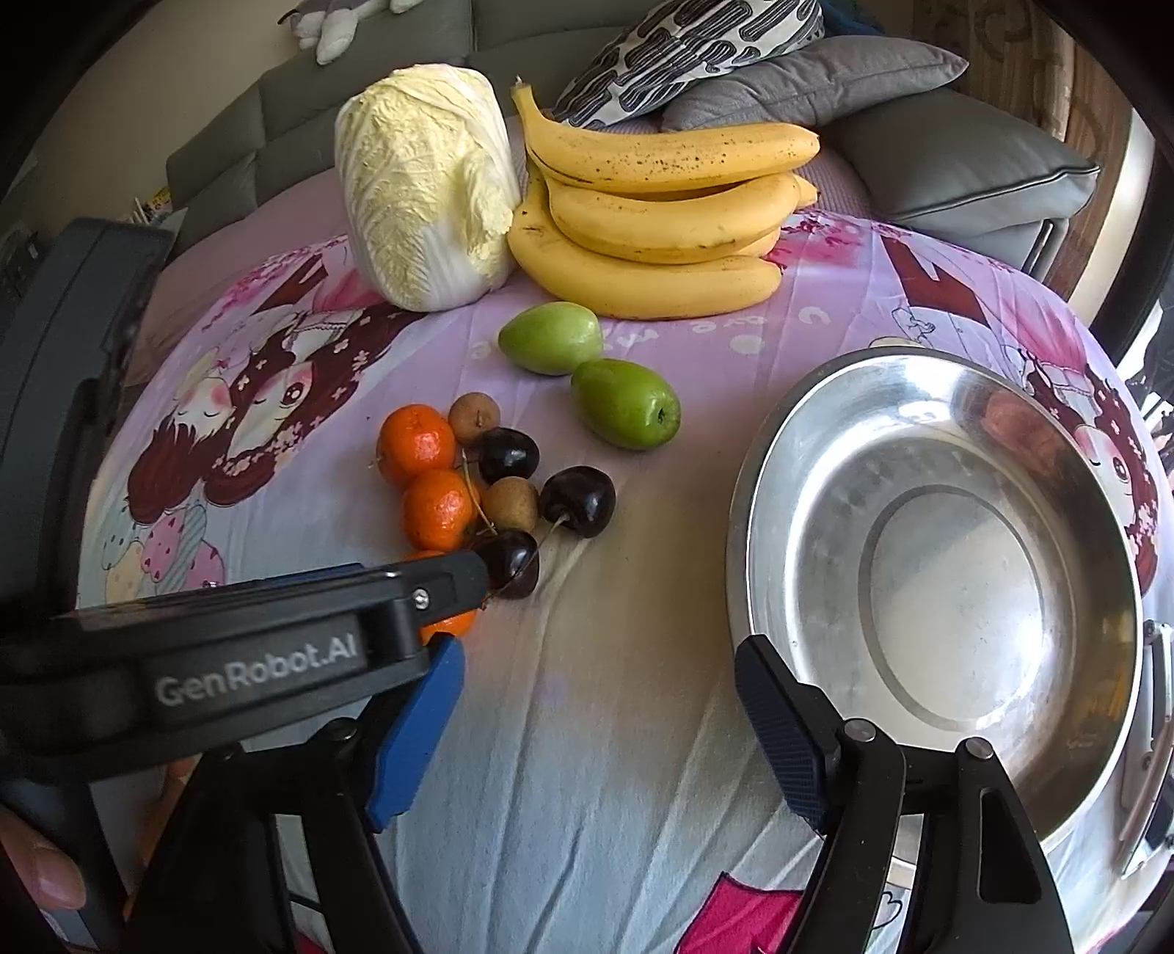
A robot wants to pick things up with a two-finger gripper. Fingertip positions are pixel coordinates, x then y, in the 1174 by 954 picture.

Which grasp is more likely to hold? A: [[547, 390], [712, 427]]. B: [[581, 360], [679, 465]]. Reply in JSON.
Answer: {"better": "A", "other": "blocked"}

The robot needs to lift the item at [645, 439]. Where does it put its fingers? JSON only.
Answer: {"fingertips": [[545, 387], [707, 447]]}

